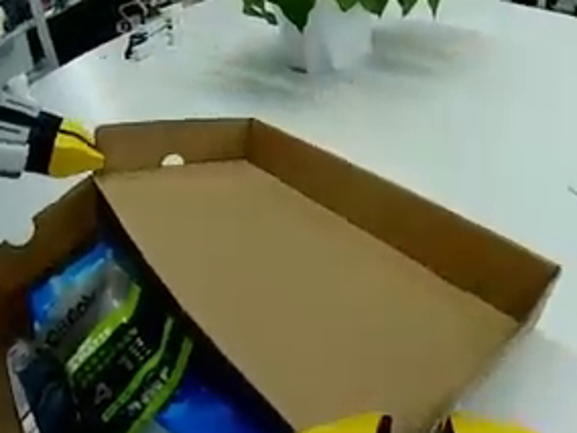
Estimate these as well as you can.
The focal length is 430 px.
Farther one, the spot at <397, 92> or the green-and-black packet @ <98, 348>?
spot at <397, 92>

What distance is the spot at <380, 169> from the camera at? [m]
0.385

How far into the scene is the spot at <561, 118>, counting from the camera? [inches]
15.4

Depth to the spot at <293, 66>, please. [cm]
65.4

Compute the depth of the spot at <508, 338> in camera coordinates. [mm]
199

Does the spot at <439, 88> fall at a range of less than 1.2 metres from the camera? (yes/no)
yes

